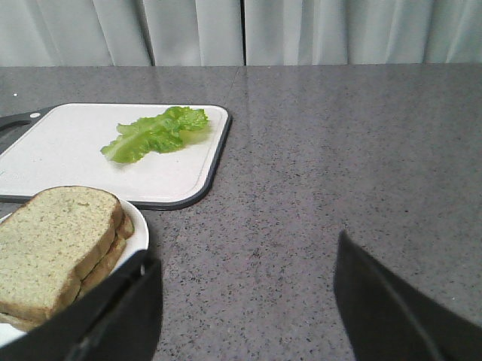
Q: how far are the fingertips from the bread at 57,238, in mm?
About 279 millimetres.
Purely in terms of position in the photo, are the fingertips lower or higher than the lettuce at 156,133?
The fingertips are lower in the photo.
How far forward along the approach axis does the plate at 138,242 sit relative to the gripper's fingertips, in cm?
Still 22.3 centimetres.
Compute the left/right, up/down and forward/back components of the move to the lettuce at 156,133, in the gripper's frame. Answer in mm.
Move 120 millimetres left, 60 millimetres down and 402 millimetres forward.
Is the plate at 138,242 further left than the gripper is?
yes
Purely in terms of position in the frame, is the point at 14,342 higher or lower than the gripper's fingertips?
The point at 14,342 is lower in the frame.
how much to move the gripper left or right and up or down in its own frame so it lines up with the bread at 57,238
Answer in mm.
The alignment correction needed for the bread at 57,238 in the end effector's frame is 168 millimetres left and 105 millimetres down.
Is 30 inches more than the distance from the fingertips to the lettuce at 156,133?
yes
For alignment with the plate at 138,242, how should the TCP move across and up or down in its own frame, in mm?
In the gripper's own frame, pointing the fingers straight at the plate at 138,242 calls for a shift of 105 millimetres left and 125 millimetres down.
